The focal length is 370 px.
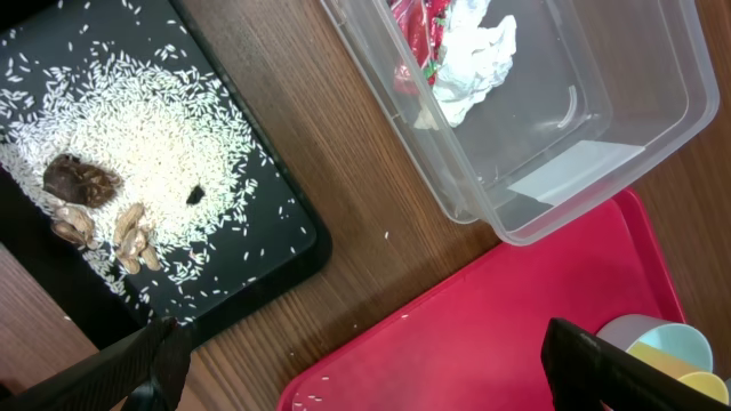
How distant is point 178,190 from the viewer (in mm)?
294

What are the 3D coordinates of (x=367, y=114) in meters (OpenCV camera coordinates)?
(0.001, -0.078, 0.314)

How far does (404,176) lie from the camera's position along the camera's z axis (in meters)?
0.329

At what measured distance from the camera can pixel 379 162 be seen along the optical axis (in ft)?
1.058

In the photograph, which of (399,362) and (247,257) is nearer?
(247,257)

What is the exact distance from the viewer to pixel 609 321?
0.395m

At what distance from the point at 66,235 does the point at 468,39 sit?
1.137 feet

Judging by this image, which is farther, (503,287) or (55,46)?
(503,287)

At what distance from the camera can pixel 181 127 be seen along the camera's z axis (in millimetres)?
288

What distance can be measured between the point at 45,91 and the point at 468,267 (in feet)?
1.217

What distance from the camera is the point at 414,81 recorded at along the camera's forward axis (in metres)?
0.221

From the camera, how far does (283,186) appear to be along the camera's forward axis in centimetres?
30.9

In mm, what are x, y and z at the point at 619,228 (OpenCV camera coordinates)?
(261, 23, 378)

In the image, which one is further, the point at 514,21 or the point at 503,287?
the point at 503,287

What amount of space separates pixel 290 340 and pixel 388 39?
0.262 metres

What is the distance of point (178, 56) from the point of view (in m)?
0.280

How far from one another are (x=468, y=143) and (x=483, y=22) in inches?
3.94
